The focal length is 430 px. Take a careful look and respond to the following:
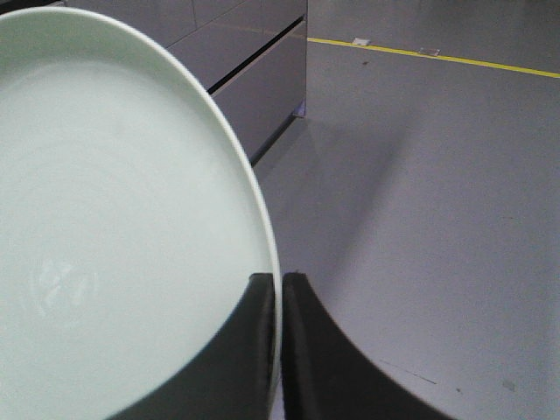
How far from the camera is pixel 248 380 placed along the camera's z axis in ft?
0.22

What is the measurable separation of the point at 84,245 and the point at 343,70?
2596mm

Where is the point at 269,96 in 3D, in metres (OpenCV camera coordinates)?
(-0.041, -0.405, 1.752)

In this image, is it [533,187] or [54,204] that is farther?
[533,187]

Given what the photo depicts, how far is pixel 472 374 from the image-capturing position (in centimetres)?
114.8

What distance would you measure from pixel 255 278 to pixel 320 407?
52mm

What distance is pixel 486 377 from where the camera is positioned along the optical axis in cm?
114.1

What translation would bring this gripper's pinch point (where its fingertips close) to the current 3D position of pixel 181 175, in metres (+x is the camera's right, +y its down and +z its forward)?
(-0.035, -0.038, 0.034)

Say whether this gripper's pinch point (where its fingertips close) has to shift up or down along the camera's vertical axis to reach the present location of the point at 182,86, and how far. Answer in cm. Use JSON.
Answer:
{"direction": "up", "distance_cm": 6.7}

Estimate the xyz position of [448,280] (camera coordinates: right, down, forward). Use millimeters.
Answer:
(538, 268, 1384)

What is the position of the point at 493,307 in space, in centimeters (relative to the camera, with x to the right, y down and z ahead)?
(64.2, 33.3, 130.3)

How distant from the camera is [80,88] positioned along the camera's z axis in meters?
0.16

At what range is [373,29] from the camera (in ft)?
10.20

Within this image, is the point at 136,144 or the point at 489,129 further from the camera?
the point at 489,129

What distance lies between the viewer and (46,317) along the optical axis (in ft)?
0.53

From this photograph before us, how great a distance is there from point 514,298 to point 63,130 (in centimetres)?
144.6

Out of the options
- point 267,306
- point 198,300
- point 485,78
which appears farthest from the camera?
point 485,78

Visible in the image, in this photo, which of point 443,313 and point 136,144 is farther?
point 443,313

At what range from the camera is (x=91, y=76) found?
161mm

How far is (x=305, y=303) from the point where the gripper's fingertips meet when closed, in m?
0.02

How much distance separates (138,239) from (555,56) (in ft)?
10.38

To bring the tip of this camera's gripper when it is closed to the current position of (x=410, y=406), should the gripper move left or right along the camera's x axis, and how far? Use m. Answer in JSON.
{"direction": "right", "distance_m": 0.019}

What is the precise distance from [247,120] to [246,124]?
17 mm

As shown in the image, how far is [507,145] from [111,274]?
2.11m

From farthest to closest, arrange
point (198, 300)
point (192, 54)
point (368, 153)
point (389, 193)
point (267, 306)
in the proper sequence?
point (368, 153), point (389, 193), point (192, 54), point (198, 300), point (267, 306)

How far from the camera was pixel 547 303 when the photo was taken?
1.31 meters

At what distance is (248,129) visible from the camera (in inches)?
65.56
